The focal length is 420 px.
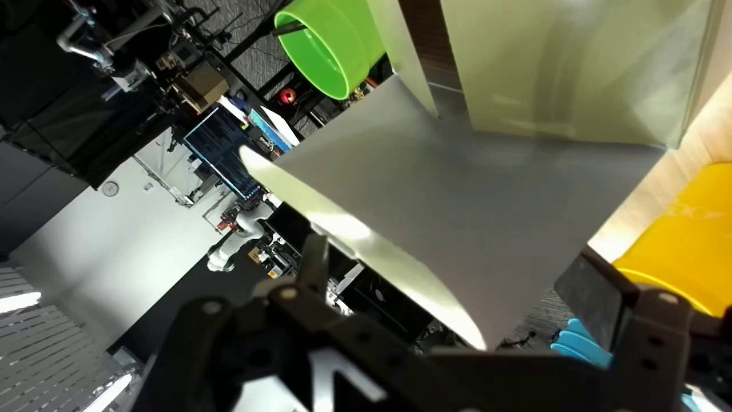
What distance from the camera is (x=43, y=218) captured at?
5687 millimetres

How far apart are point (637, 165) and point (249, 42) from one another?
2598 mm

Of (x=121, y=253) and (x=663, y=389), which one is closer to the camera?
(x=663, y=389)

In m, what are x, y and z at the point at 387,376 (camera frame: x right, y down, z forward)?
(0.004, 0.032, 0.079)

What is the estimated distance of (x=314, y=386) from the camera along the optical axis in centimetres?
9.8

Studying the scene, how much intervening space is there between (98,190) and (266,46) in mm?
4212

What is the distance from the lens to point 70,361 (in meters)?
5.04

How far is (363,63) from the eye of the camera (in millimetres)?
349

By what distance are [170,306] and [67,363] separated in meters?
1.28

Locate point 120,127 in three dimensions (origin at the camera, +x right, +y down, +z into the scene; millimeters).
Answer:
(-2776, -888, 4735)

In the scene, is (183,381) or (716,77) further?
(716,77)

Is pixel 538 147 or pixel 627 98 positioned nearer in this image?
pixel 627 98

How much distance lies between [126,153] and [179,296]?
7.111 ft

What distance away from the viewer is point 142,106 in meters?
4.74

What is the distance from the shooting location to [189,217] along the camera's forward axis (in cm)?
618.8

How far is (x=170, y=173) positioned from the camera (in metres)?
6.20

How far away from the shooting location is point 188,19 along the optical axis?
2074 mm

